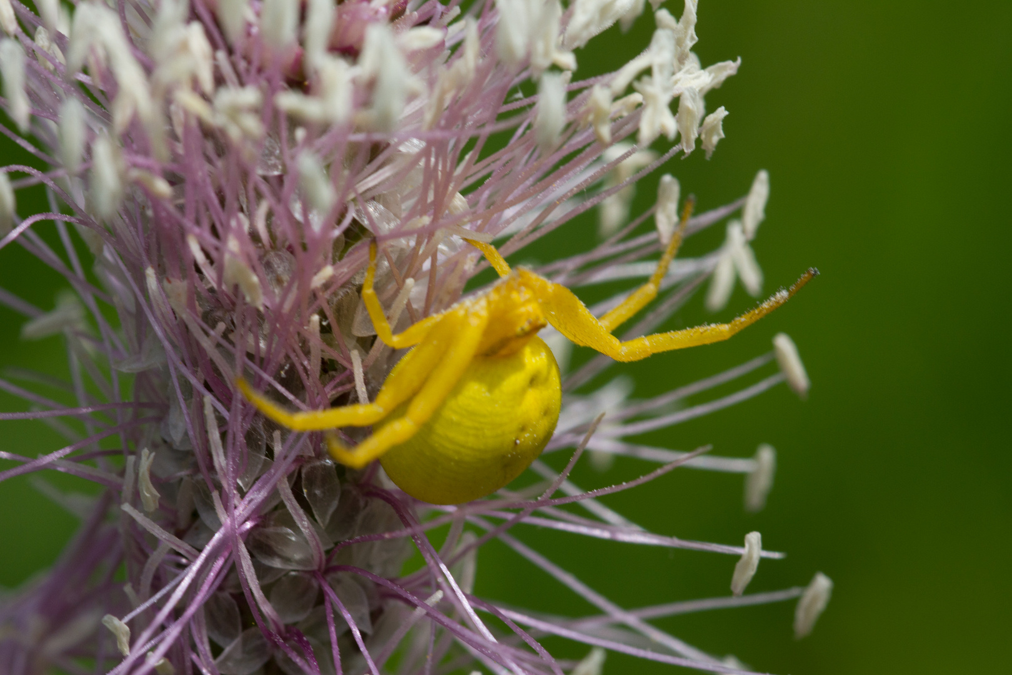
From this vantage point, how far off is the yellow crab spider at (485,380) in millimetres? Format: JSON

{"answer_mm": 51}

how far is it the yellow crab spider at (485,380) to the surface at (273,505)
Give it in millimetres. Format: JSON

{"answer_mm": 9}

If I'm looking through this camera, how far away is the surface at (325,563) in millimetres? Format: JSON

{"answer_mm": 55}

